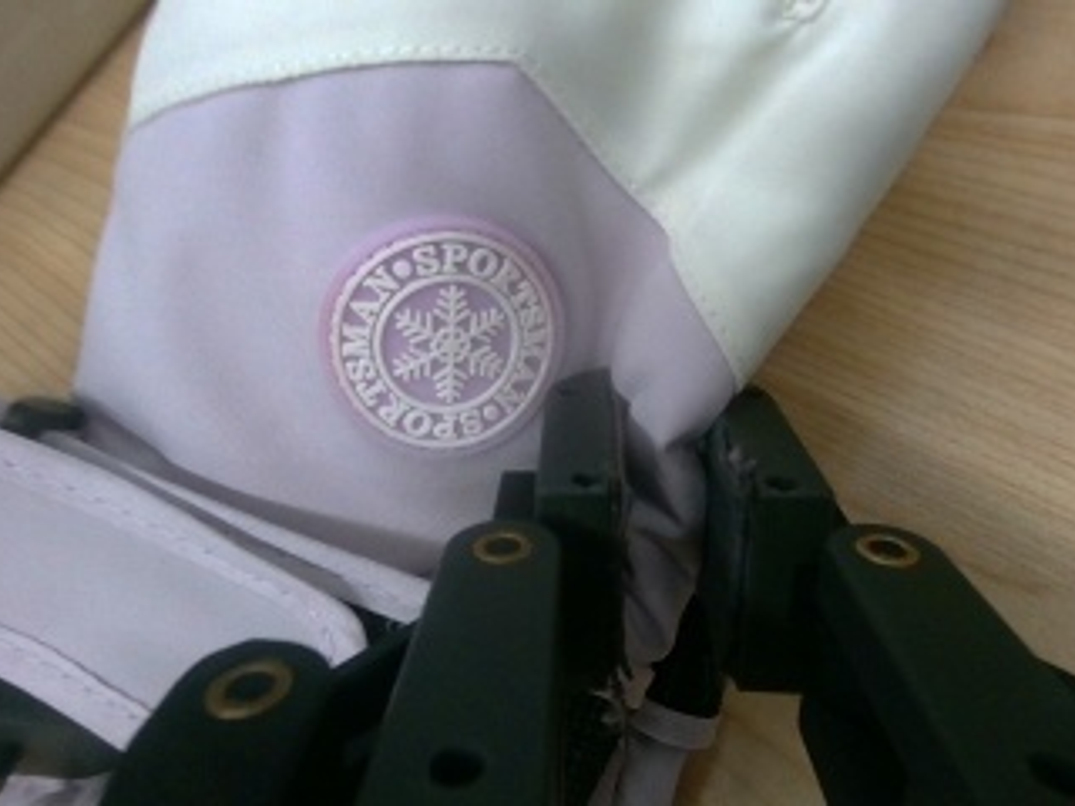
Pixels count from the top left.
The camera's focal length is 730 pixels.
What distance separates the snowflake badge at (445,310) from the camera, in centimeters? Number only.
8.6
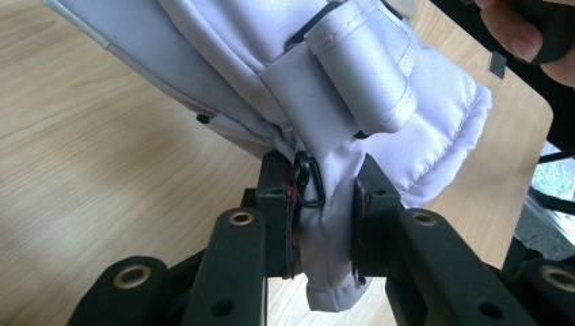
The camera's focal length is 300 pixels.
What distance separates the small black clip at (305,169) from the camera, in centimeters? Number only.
8.4
